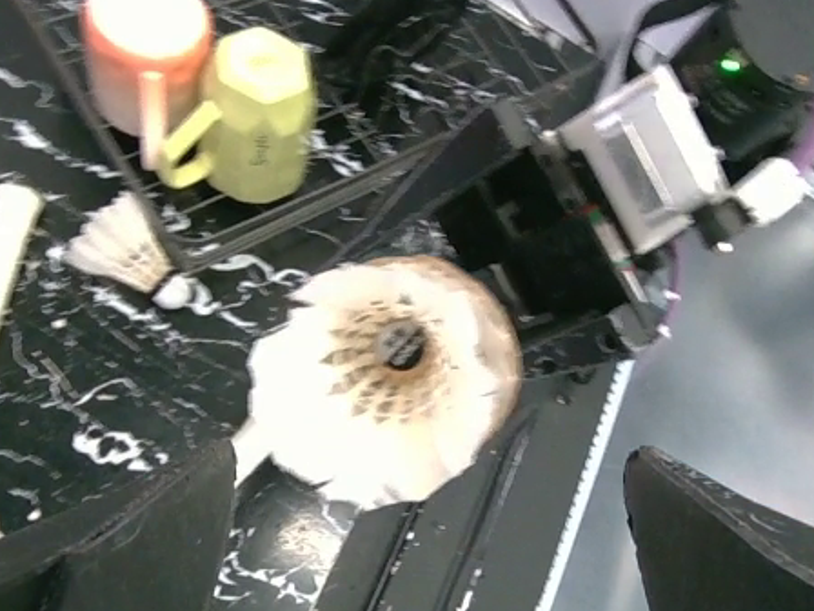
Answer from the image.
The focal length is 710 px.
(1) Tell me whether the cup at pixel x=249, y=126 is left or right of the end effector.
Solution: left
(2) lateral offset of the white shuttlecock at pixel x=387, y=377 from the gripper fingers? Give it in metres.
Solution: left by 0.014 meters
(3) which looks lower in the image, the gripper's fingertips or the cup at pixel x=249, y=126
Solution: the gripper's fingertips
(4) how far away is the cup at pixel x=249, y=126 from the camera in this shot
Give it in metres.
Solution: 0.480 meters
